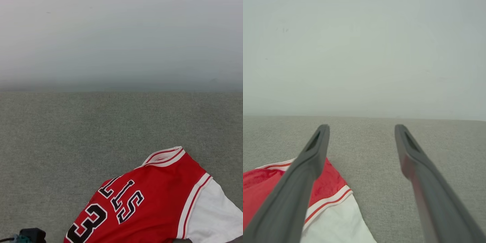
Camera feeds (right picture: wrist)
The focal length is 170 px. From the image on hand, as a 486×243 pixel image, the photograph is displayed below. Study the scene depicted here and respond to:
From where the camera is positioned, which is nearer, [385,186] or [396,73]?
[385,186]

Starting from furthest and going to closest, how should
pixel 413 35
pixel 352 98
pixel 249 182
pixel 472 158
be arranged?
pixel 352 98 → pixel 413 35 → pixel 472 158 → pixel 249 182

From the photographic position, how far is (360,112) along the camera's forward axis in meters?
0.68

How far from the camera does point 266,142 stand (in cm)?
39.9

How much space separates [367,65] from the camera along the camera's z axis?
1.919 ft

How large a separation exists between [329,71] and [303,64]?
0.10 metres

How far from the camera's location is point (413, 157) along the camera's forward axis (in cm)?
8.1

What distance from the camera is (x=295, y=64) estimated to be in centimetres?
61.1

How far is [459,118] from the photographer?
0.65m

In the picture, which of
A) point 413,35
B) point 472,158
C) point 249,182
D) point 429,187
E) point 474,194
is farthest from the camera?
point 413,35

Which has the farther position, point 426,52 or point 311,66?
point 311,66

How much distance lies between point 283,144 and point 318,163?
354mm

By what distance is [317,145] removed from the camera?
88mm

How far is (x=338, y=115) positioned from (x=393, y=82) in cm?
26.6

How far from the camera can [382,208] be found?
25.0 centimetres

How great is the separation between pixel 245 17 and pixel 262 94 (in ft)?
0.95

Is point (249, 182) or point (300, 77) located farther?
point (300, 77)

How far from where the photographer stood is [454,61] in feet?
1.79

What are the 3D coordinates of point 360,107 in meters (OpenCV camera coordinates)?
(-0.020, -0.058, 0.670)

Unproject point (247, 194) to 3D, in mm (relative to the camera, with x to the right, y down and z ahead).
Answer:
(-166, 104, 224)

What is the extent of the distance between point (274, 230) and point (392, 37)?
0.58 meters

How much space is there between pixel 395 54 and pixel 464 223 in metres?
0.57

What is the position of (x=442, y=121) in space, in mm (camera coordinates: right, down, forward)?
(223, 1, 476)
